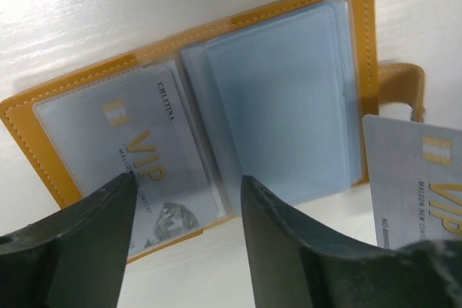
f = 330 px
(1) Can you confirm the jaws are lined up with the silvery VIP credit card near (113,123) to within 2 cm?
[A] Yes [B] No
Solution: [B] No
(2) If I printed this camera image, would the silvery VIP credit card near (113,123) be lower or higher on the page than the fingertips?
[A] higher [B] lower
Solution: [A] higher
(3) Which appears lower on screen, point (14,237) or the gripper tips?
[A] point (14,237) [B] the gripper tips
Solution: [A] point (14,237)
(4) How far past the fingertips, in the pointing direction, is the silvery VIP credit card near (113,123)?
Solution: 1.4 cm
